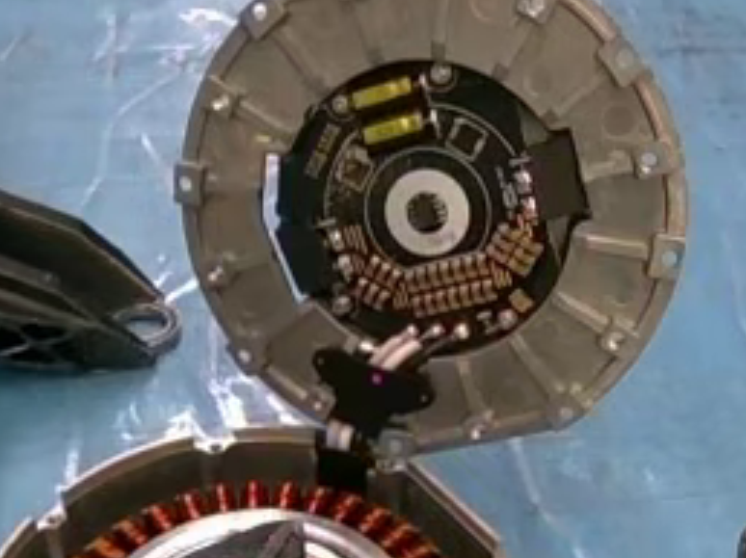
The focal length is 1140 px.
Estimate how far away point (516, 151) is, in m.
0.202
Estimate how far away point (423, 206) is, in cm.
20.9
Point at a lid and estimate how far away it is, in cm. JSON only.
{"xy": [429, 174], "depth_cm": 20.7}
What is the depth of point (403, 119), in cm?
20.3
